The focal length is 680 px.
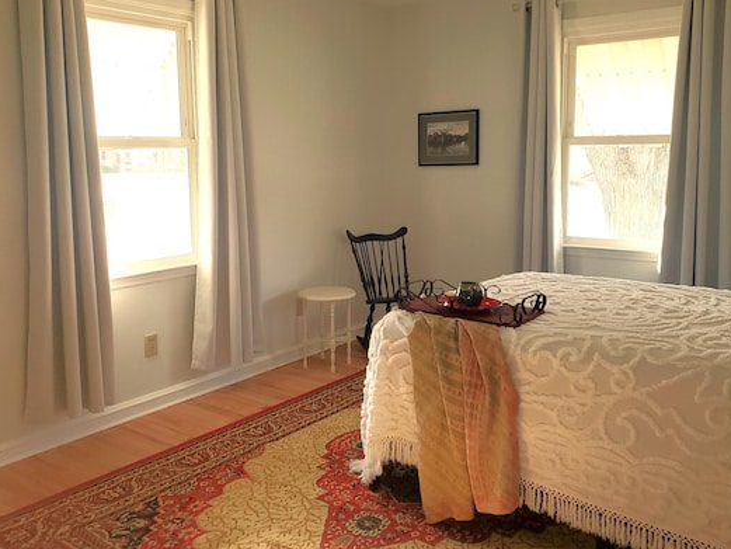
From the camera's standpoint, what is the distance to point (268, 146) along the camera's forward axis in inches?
166

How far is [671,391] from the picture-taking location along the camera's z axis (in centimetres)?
202

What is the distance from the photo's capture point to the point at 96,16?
3293mm

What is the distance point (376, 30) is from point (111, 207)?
99.8 inches

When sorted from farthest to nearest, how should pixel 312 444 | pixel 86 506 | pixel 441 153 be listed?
pixel 441 153, pixel 312 444, pixel 86 506

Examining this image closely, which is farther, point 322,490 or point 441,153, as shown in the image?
point 441,153

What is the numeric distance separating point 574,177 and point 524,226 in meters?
0.46

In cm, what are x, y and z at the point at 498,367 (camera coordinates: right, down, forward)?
(44, 31, 229)

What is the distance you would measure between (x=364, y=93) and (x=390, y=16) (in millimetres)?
632

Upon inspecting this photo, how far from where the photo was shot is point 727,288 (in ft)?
12.5

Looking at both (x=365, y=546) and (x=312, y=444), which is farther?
(x=312, y=444)

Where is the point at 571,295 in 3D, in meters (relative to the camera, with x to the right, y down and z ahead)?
(0.88, 0.09, 2.92)

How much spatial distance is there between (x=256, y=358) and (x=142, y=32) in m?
1.99

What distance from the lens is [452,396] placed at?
2.36m

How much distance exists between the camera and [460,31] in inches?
185

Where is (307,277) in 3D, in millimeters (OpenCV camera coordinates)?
(-390, 18, 4618)

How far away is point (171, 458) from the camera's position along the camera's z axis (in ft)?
10.1

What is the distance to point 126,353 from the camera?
3561mm

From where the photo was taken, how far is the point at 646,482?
6.70 ft

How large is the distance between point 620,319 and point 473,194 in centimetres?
240

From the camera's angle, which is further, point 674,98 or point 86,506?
point 674,98

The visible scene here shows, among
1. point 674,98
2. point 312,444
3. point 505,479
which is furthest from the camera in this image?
point 674,98

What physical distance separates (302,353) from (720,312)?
271cm
